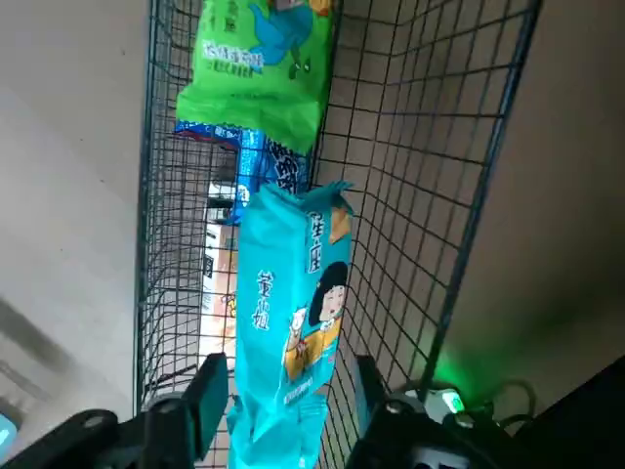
### depth of the green bag at (263, 69)
Use inches. Just the number.
5

### depth of the point at (97, 367)
Use inches. Just the number.
23

### depth of the point at (62, 153)
Use inches. Just the number.
19

### depth of the point at (316, 284)
Use inches. Just the number.
6

### depth of the point at (244, 191)
Use inches. Just the number.
13

### depth of the point at (307, 166)
Use inches. Just the number.
14

### From the camera's point of view, is the point at (302, 97) or the point at (228, 232) farther away?
point at (228, 232)

### Length of the straight line joining the point at (62, 153) and the point at (302, 97), in inches? Just the number.
19

